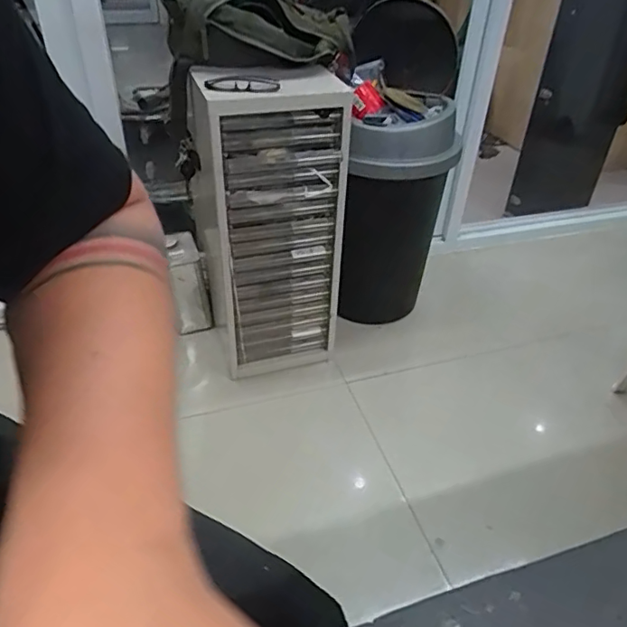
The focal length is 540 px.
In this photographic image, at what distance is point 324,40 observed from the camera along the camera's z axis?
113.1cm

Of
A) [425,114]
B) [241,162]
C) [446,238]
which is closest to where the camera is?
[241,162]

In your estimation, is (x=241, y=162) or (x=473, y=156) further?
(x=473, y=156)

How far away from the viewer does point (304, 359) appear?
1.459 metres

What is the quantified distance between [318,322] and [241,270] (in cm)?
25.5

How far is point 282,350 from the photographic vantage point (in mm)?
1419

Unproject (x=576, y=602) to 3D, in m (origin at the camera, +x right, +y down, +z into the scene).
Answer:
(0.120, 0.131, 0.247)

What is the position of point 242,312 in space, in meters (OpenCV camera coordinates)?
(-0.173, -0.003, 1.325)

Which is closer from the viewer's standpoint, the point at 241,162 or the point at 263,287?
the point at 241,162

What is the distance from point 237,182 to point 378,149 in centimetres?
36.5

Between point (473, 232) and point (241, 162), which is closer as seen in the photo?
point (241, 162)

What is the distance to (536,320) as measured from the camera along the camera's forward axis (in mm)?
1641

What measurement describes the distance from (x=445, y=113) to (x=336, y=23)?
1.214 feet

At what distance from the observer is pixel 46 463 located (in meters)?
0.205

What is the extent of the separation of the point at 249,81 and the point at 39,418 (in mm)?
944

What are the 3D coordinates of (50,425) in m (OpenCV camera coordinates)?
(-0.105, 0.045, 0.216)

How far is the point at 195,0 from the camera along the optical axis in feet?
3.423

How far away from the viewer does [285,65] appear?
1.058 m

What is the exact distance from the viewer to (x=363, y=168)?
1282mm

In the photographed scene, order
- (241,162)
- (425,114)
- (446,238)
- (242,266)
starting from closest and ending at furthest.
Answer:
(241,162) → (242,266) → (425,114) → (446,238)

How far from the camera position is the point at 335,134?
1.099 m

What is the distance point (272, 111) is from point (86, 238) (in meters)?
0.830

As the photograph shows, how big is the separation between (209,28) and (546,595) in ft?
3.600
